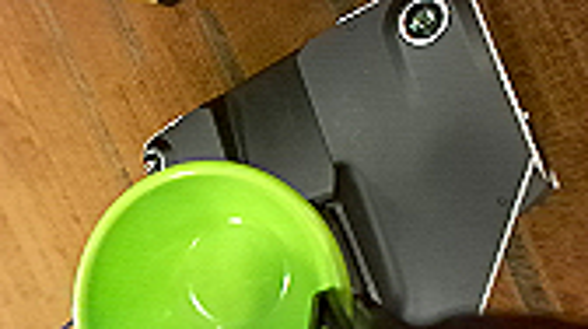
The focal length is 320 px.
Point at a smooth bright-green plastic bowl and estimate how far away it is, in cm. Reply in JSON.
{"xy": [204, 250], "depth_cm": 16.5}
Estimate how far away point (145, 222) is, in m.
0.151
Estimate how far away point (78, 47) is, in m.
1.098
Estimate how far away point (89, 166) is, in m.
1.231
